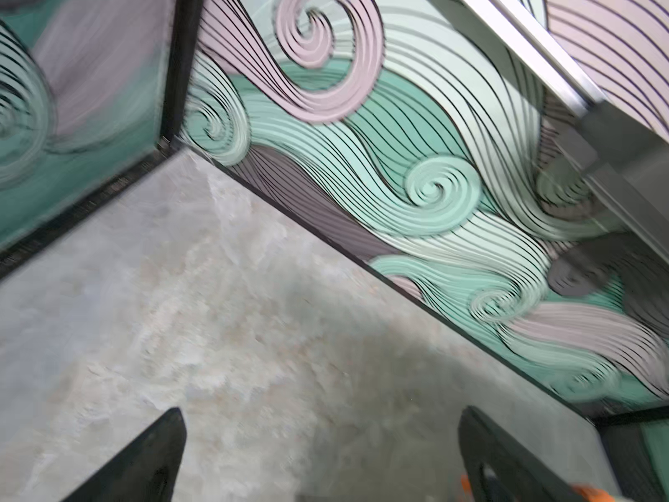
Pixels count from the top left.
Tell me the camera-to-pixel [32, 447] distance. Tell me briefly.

Depth: 8.7 in.

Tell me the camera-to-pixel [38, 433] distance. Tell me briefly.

Depth: 8.9 in.

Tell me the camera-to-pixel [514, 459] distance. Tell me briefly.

Depth: 2.7 in.

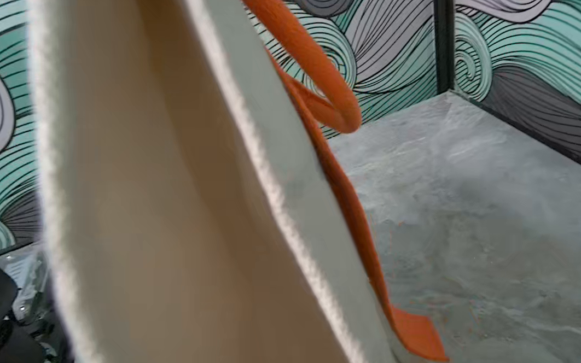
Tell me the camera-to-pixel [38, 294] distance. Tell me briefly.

Depth: 21.7 in.

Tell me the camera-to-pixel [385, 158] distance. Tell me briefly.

Depth: 25.4 in.

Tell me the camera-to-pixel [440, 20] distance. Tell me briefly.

Depth: 30.2 in.

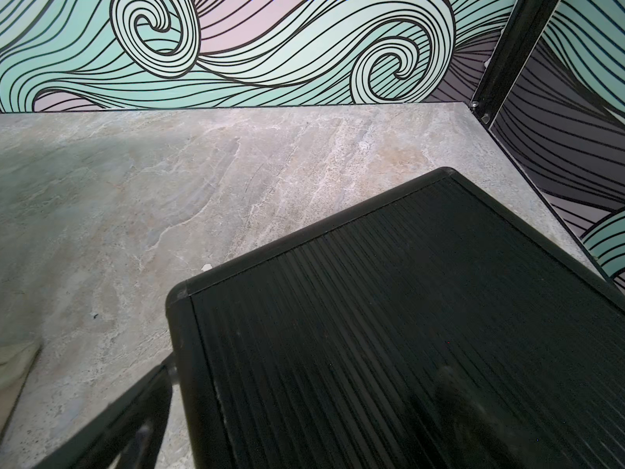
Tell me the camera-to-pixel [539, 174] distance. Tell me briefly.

Depth: 13.7 in.

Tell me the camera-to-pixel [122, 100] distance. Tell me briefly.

Depth: 15.5 in.

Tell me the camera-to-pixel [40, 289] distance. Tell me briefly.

Depth: 7.5 in.

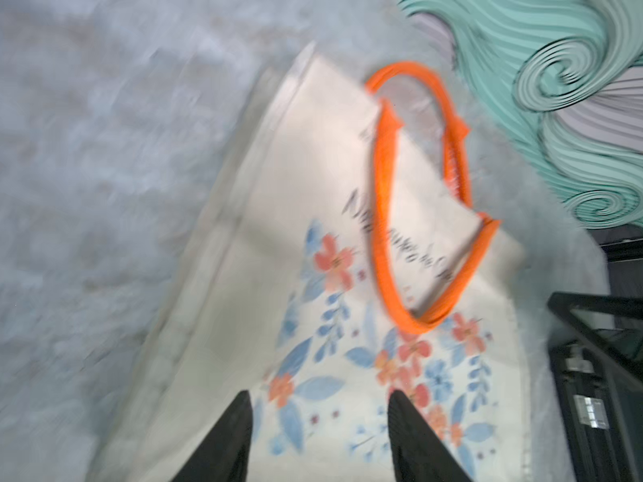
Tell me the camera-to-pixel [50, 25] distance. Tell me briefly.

Depth: 6.1 in.

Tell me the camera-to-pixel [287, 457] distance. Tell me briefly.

Depth: 6.6 in.

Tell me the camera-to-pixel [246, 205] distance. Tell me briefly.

Depth: 7.1 in.

